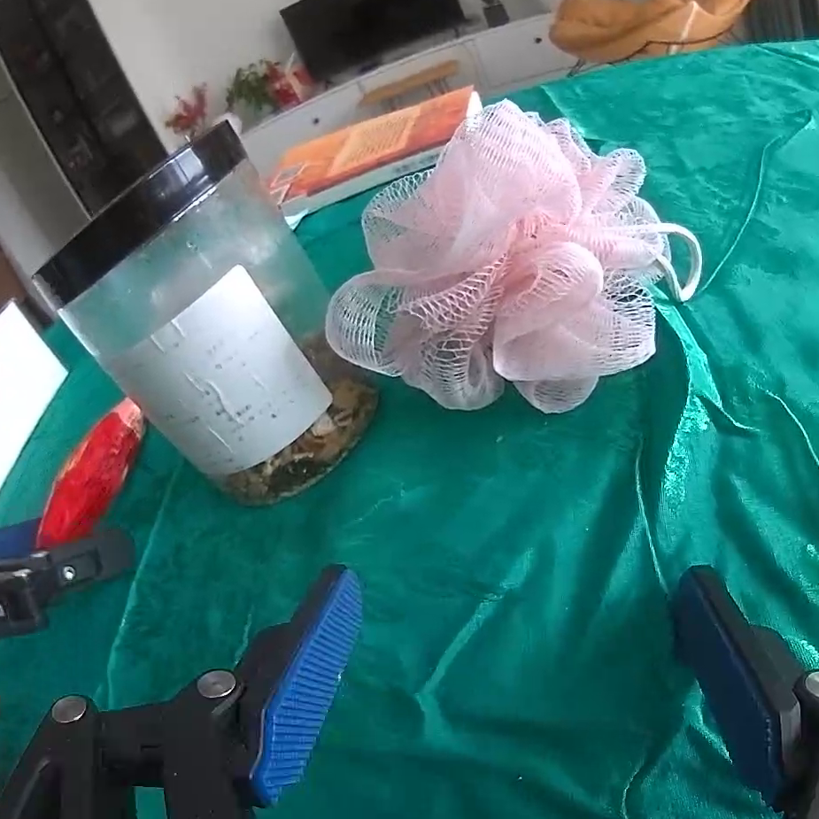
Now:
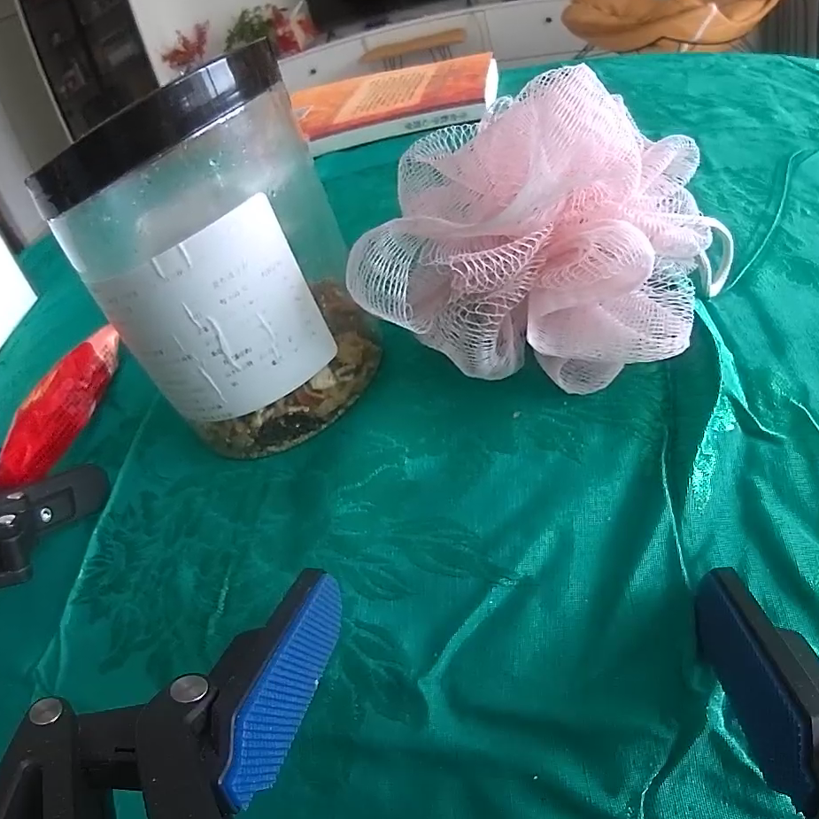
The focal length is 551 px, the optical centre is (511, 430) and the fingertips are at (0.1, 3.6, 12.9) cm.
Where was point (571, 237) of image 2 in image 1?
[525, 264]
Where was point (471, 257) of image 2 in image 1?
[428, 300]
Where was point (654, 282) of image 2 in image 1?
[616, 295]
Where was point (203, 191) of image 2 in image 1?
[189, 269]
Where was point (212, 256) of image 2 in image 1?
[202, 327]
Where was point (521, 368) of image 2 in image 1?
[501, 395]
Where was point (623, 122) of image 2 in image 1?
[555, 147]
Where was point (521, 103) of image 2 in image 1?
[455, 146]
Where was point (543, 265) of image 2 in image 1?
[501, 295]
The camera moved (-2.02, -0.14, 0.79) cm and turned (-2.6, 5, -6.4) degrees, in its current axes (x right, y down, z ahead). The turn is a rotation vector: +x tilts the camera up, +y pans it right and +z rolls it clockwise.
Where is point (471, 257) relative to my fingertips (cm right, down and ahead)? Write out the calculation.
Match in image 1: (428, 300)
Lens distortion: small
Without the rotation = (428, 300) rotated by (2.6, -5, 6.4) degrees = (394, 260)
Disparity in x = 394 - 471 = -77 px
Pixels from centre = 394 - 511 = -117 px
Depth = (focal length * move right - pixels from centre * move ahead) / disparity = (551 * (-2.02) - (-117) * 0.79) / (-77) = (-1113.02 - (-92.43)) / (-77) = -1020.59 / (-77) = 13.3 cm
Right of the camera: about -1.0 cm
Down from the camera: about -4.3 cm
From the fingertips = (right, down, depth) - fingertips = (-1.0, -4.3, 13.3) - (0.1, 3.6, 12.9) = (-1.1, -7.9, 0.4) cm
Between the fingers? no
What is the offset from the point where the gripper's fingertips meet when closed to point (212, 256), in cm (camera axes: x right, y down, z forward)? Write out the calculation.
Match in image 1: (202, 327)
Lens distortion: noticeable, but triangulation still works here
Without the rotation = (202, 327) rotated by (2.6, -5, 6.4) degrees = (148, 255)
Disparity in x = 148 - 212 = -64 px
Pixels from centre = 148 - 511 = -363 px
Depth = (focal length * move right - pixels from centre * move ahead) / disparity = (551 * (-2.02) - (-363) * 0.79) / (-64) = (-1113.02 - (-286.77)) / (-64) = -826.25 / (-64) = 12.9 cm
Right of the camera: about -8.2 cm
Down from the camera: about -4.8 cm
From the fingertips = (right, down, depth) - fingertips = (-8.2, -4.8, 12.9) - (0.1, 3.6, 12.9) = (-8.3, -8.4, 0.0) cm
Between the fingers? no
